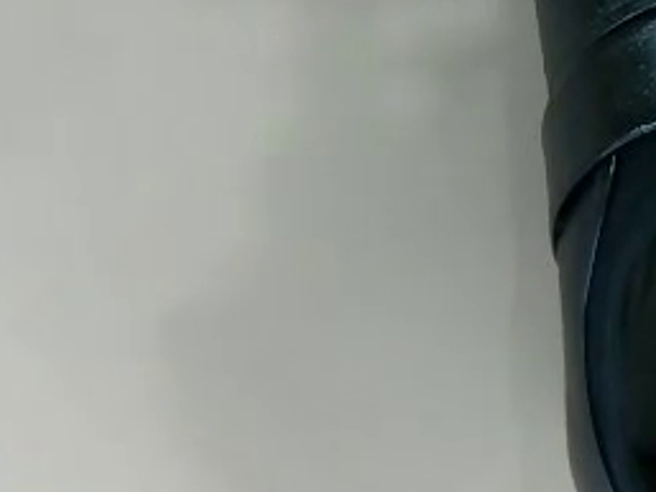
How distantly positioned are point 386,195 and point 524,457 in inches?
3.80

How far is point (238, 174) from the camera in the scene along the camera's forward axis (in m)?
0.26

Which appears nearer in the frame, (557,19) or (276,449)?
(557,19)

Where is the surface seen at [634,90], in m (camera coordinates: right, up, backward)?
(0.058, 0.030, -0.167)

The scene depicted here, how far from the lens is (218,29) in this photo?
248 millimetres

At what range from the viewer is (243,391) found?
284 millimetres

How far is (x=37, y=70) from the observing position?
0.26m

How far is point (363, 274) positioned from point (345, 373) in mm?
33

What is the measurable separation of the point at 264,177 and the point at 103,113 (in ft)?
0.17

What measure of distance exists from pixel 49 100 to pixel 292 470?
13.7 cm

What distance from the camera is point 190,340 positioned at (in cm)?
28.0

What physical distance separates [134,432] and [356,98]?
0.429 ft

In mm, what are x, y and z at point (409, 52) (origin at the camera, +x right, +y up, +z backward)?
(21, 52, -244)

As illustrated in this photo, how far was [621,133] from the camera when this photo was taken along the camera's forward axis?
0.17m

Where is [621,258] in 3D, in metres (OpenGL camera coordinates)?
(0.056, -0.002, -0.169)

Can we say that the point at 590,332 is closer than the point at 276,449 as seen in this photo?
Yes

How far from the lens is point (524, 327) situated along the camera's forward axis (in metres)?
0.27

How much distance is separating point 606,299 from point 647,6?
5.9 centimetres

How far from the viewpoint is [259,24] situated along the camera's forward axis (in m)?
0.25

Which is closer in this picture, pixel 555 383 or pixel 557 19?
pixel 557 19

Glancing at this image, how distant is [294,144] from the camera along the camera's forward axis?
0.26m
